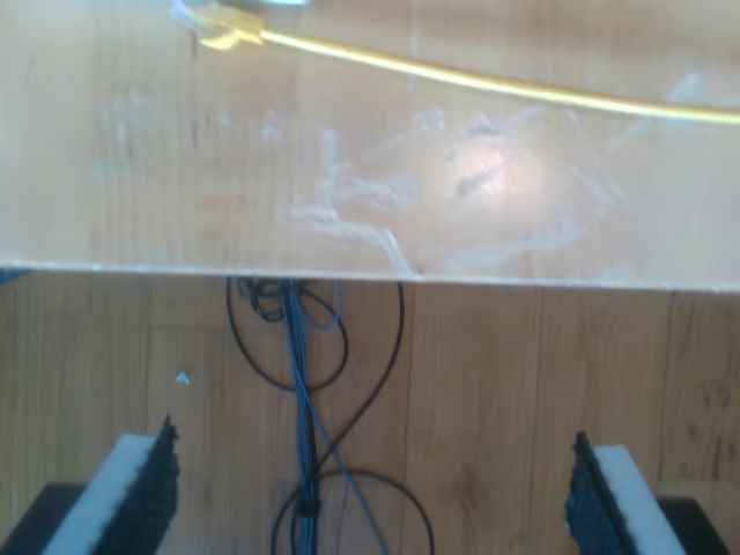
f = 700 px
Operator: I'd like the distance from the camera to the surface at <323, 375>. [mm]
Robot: 886
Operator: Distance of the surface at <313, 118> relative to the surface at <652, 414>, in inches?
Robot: 30.3
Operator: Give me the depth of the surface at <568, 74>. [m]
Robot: 0.302
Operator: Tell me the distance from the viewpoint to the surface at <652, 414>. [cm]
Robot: 91.7
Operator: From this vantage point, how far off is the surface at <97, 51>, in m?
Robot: 0.290
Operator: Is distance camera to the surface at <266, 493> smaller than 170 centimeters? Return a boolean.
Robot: True
